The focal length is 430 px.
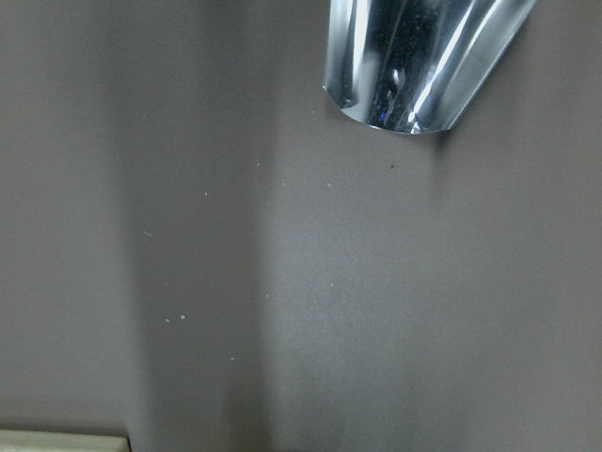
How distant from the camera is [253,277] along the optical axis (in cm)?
28.1

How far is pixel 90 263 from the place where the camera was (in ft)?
0.944

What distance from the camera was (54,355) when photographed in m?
0.312

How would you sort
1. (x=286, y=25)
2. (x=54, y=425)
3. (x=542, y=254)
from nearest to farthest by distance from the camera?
1. (x=286, y=25)
2. (x=542, y=254)
3. (x=54, y=425)

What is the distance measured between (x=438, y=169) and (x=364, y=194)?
1.75 inches

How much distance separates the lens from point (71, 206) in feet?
0.909

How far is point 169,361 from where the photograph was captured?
305 millimetres

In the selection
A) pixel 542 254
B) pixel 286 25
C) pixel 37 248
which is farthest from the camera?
pixel 37 248

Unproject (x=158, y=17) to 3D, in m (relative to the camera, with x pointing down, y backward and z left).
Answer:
(-0.114, -0.239, 0.079)

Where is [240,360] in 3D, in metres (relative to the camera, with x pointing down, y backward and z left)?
(0.094, -0.300, 0.043)

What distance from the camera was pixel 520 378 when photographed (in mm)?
286

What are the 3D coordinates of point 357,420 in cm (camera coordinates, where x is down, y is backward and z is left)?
(13.8, -30.7, -3.9)

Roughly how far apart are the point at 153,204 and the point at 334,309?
13.3 cm

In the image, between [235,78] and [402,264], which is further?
[402,264]

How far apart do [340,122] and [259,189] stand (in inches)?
2.45

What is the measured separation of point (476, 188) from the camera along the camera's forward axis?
25.2cm

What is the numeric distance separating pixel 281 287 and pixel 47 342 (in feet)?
0.578

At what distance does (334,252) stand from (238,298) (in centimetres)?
7.1

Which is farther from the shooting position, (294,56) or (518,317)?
(518,317)

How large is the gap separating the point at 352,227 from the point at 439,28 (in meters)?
0.117

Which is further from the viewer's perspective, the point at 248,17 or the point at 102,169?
the point at 102,169

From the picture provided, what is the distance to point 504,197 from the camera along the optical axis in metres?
0.252

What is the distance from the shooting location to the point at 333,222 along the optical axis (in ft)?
0.872
